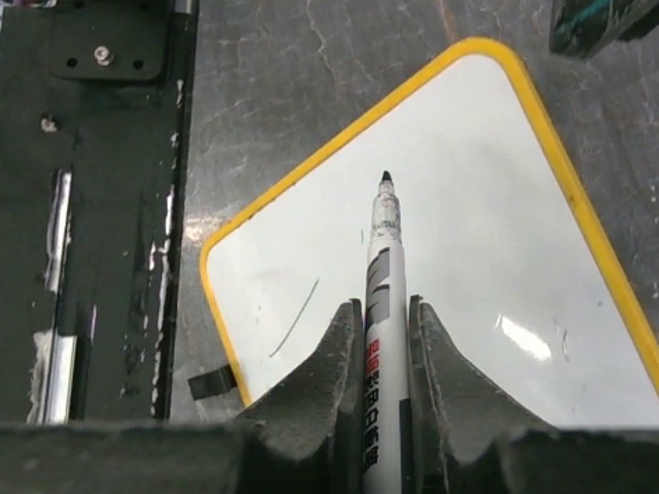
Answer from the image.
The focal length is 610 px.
- the surface at (97, 200) range from camera (centimetres): 37.7
- nearer of the board @ (492, 239) and the marker @ (383, 275): marker
- nearer of the surface at (38, 260) and the surface at (408, 258): surface at (408, 258)
- Distance (the marker @ (383, 275), the board @ (492, 239)) (centimetres): 8.5
- the surface at (39, 237) depth (from camera) (centimetres): 37.2
- the surface at (334, 233) depth (from camera) (centimetres): 27.0
